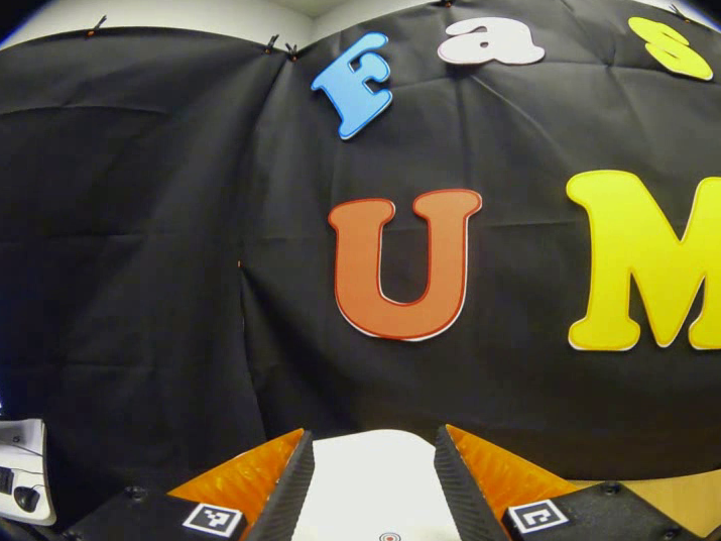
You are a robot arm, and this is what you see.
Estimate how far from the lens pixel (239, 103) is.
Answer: 29.7 inches.
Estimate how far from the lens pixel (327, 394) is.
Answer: 26.1 inches.
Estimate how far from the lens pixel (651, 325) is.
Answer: 12.2 inches.
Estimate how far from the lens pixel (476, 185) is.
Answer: 19.5 inches.
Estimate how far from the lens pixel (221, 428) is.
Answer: 27.2 inches.
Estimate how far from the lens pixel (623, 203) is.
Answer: 13.6 inches.
